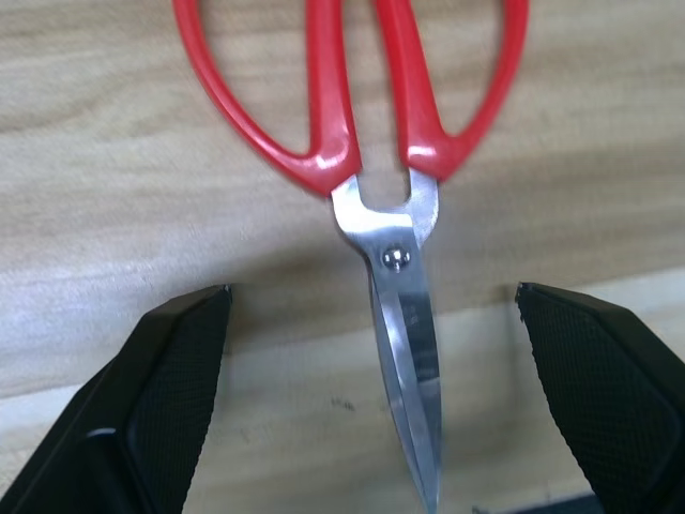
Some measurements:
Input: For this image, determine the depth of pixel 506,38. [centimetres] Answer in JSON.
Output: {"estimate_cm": 10.4}
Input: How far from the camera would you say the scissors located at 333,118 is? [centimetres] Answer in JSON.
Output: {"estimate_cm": 9.8}
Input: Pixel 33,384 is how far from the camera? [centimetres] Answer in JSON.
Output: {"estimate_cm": 9.8}
